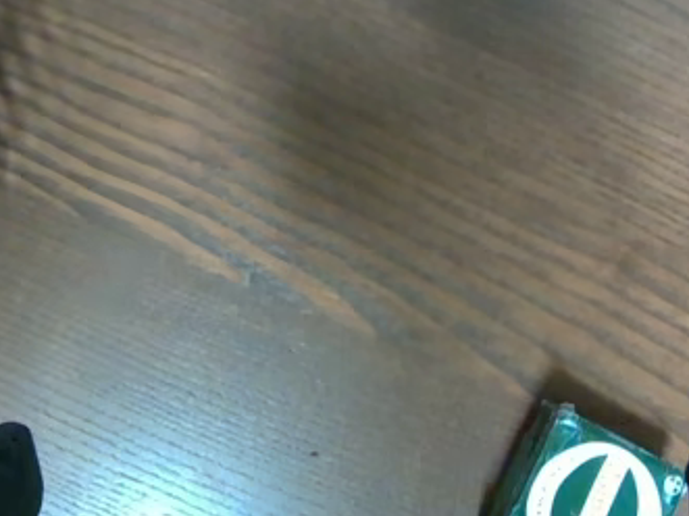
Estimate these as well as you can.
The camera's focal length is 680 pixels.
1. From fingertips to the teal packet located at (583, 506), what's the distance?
Roughly 20.9 centimeters.
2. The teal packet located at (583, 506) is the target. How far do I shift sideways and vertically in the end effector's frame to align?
9.0 centimeters to the right; 14.5 centimeters down.
